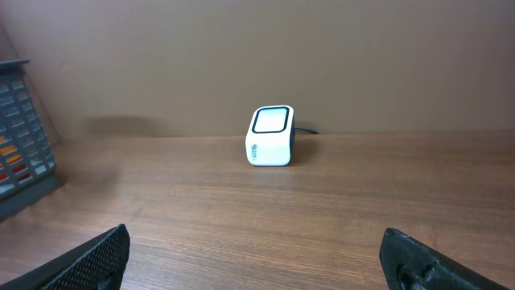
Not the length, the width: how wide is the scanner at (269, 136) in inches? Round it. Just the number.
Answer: 4
